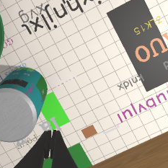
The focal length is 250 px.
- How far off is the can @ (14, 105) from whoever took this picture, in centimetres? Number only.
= 31.3
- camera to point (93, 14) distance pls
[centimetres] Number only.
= 38.4
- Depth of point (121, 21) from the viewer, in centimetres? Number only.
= 38.8
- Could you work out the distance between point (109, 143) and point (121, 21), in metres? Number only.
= 0.213
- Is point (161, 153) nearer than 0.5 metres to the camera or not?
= No.
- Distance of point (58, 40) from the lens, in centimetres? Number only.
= 39.7
